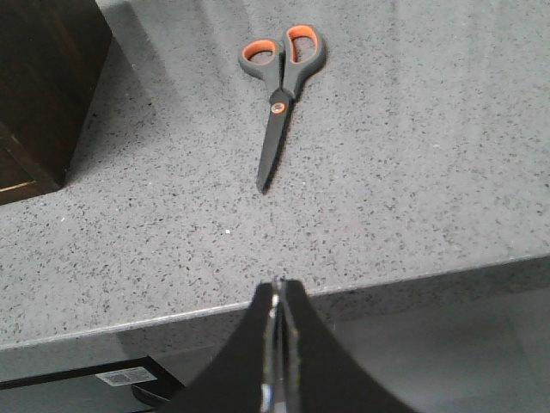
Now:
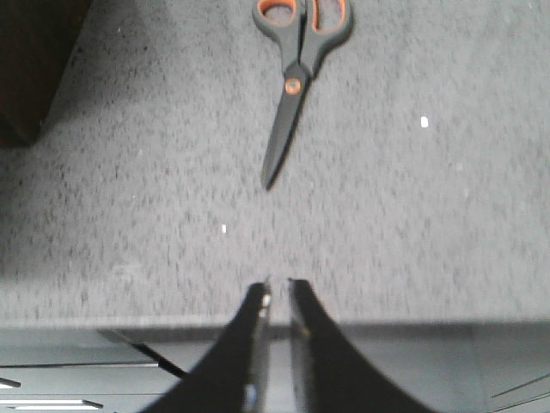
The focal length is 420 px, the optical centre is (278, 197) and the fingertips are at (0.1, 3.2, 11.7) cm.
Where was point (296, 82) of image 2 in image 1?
[281, 105]
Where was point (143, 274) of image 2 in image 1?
[158, 279]
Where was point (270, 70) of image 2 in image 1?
[258, 101]
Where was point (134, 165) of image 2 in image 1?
[145, 194]
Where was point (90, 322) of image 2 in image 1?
[112, 326]
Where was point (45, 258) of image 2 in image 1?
[70, 282]
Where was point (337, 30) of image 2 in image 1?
[312, 59]
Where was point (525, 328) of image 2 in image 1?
[524, 269]
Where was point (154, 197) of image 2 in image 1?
[163, 216]
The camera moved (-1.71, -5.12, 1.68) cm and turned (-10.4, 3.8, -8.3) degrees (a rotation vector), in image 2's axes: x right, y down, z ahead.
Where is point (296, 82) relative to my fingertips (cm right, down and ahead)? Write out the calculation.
Match in image 1: (281, 105)
Lens distortion: small
Corrected for the turn = (281, 105) rotated by (10.4, -3.8, 8.3) degrees = (272, 20)
Disparity in y = 20 - 82 = -62 px
Pixels from centre = 20 - 197 = -177 px
Depth = (focal length * move down - pixels from centre * move ahead) / disparity = (420 * (-5.12) - (-177) * 1.68) / (-62) = (-2150.4 - (-297.36)) / (-62) = -1853.04 / (-62) = 29.9 cm
Right of the camera = (x - centre x) * depth / focal length = (296 - 278) * 29.9 / 420 = 1.3 cm
Down from the camera = (y - centre y) * depth / focal length = (82 - 197) * 29.9 / 420 = -8.2 cm
Offset = (right, down, depth) - fingertips = (1.3, -8.2, 29.9) - (0.1, 3.2, 11.7) = (1.2, -11.4, 18.2) cm
Between the fingers? no
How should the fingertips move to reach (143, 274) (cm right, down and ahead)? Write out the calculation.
Match in image 1: (158, 279)
Lens distortion: small
Corrected for the turn = (158, 279) rotated by (10.4, -3.8, 8.3) degrees = (124, 183)
Disparity in y = 183 - 274 = -91 px
Pixels from centre = 183 - 197 = -14 px
Depth = (focal length * move down - pixels from centre * move ahead) / disparity = (420 * (-5.12) - (-14) * 1.68) / (-91) = (-2150.4 - (-23.52)) / (-91) = -2126.88 / (-91) = 23.4 cm
Right of the camera = (x - centre x) * depth / focal length = (143 - 278) * 23.4 / 420 = -7.5 cm
Down from the camera = (y - centre y) * depth / focal length = (274 - 197) * 23.4 / 420 = 4.3 cm
Offset = (right, down, depth) - fingertips = (-7.5, 4.3, 23.4) - (0.1, 3.2, 11.7) = (-7.6, 1.1, 11.7) cm
Between the fingers? no
